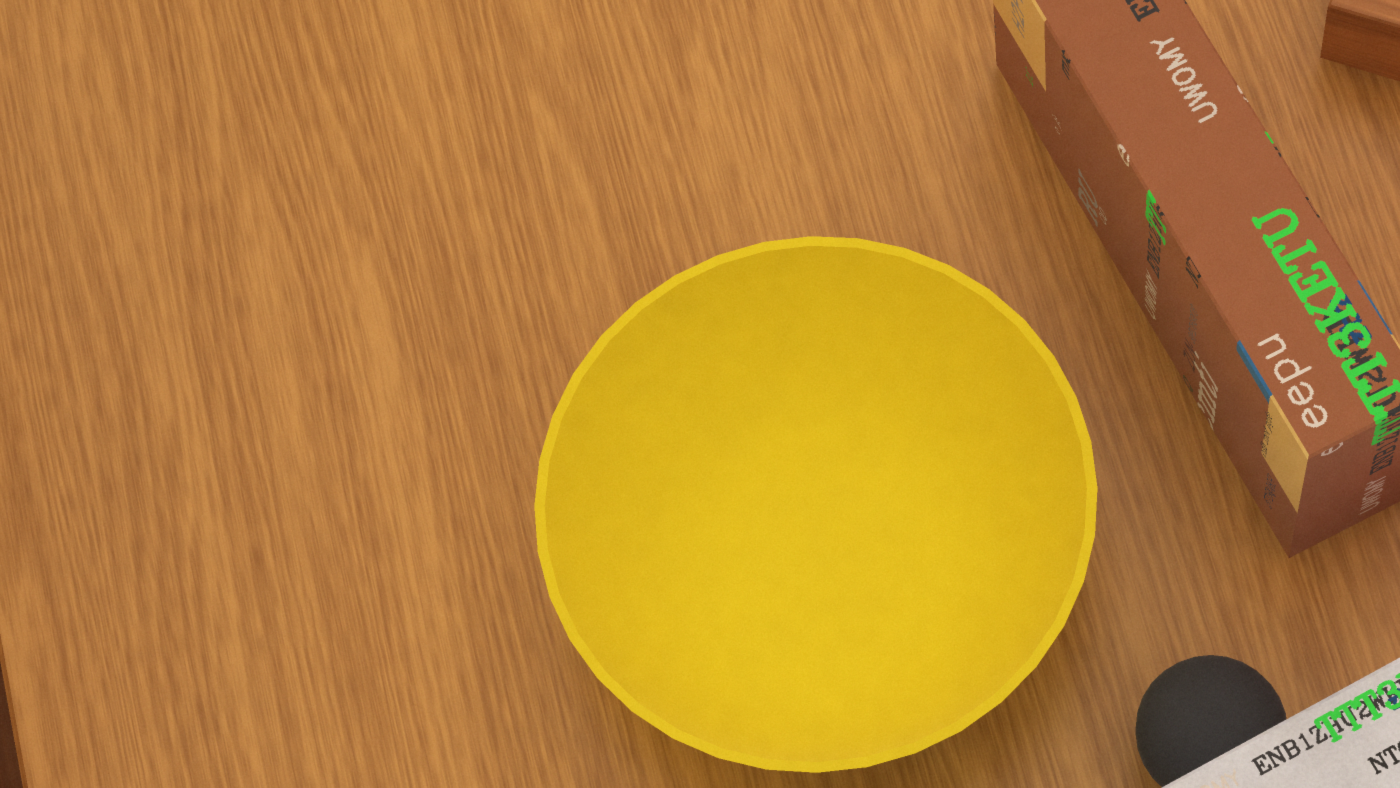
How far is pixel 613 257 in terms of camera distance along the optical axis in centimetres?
106.6

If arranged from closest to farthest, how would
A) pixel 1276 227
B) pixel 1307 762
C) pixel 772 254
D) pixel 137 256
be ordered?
pixel 1307 762 → pixel 1276 227 → pixel 772 254 → pixel 137 256

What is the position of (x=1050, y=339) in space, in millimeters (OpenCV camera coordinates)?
(106, -17, 1042)

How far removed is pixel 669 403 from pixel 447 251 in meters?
0.096

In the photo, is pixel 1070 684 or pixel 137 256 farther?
pixel 137 256

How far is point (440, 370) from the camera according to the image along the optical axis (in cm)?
105.9

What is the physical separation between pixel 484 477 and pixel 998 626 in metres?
0.166

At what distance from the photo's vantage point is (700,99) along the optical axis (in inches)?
42.59

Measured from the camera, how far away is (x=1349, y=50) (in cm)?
105.2

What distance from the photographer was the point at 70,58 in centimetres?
111.0

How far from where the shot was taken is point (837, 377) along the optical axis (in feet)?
3.394

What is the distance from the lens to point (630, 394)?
3.343 feet

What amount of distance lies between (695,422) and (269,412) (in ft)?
0.442

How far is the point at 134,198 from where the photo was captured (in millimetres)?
1090

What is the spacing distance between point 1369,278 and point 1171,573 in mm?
111

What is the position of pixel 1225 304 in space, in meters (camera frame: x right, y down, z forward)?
(0.144, -0.025, 0.943)

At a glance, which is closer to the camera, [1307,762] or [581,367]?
[1307,762]

